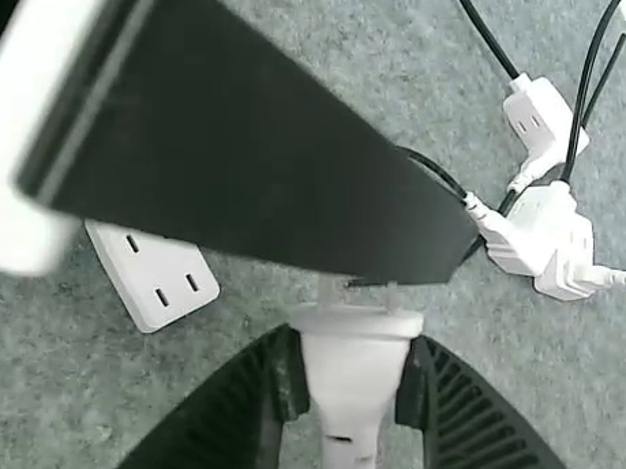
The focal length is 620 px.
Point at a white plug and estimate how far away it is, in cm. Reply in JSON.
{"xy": [539, 113], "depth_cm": 36.4}
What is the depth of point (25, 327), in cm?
22.4
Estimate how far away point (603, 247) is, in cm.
40.8
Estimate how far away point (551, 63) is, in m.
0.422
